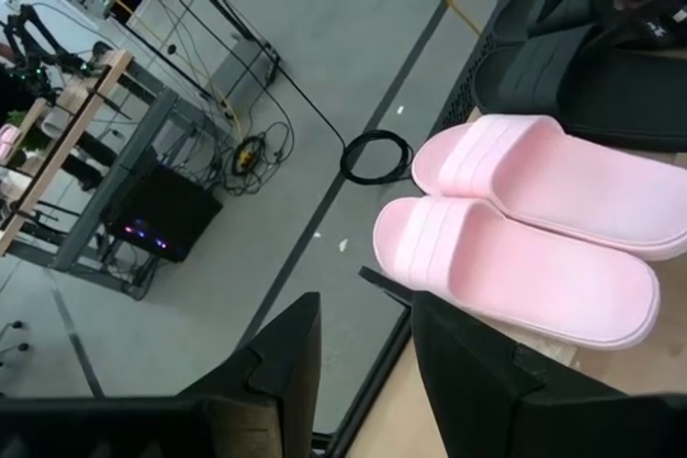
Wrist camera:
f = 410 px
| the pink slide near (622, 201) distance (gripper tips) | 30 cm |
| the black slide near (631, 101) relative to gripper | 25 cm right, 4 cm up, 27 cm forward |
| the broad textured strap near (538, 70) in-plane TCP correction | 19 cm right, 7 cm up |
| jaw tips to the broad textured strap near (538, 70) forward along the approach axis | 32 cm |
